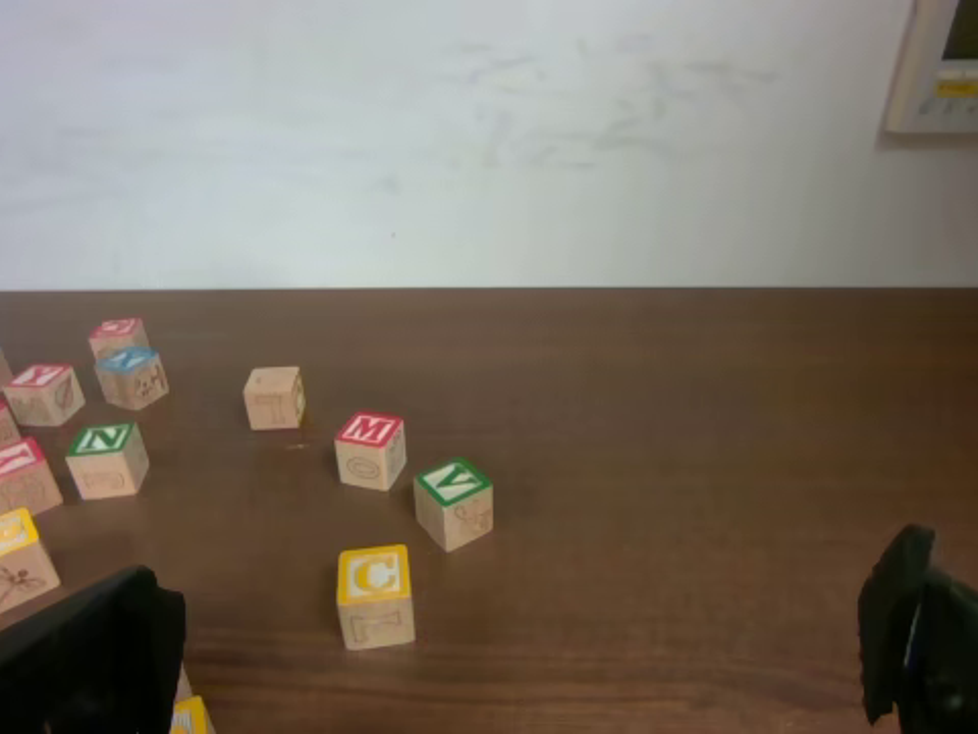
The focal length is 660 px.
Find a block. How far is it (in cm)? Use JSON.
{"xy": [377, 622], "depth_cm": 28.2}
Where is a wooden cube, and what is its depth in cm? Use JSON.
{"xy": [7, 567], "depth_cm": 30.0}
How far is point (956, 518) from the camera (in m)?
0.35
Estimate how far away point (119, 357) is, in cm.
45.0
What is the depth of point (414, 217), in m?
0.59
